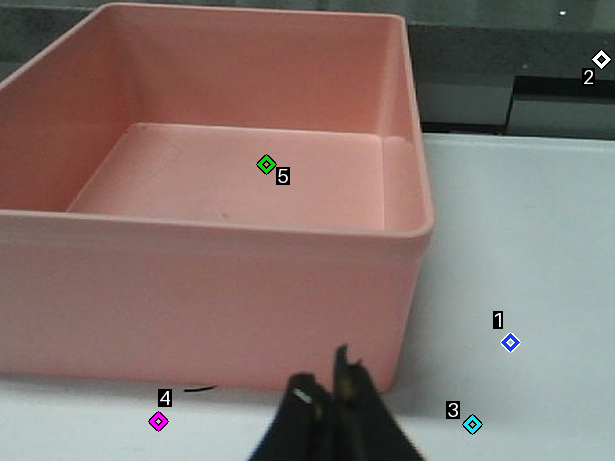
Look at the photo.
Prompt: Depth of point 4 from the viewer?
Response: 30.6 cm

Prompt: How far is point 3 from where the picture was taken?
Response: 30.6 cm

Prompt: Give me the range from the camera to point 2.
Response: 53.0 cm

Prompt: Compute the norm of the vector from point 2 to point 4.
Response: 44.2 cm

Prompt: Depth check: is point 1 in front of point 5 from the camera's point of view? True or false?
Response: True

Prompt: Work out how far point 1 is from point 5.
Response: 24.5 cm

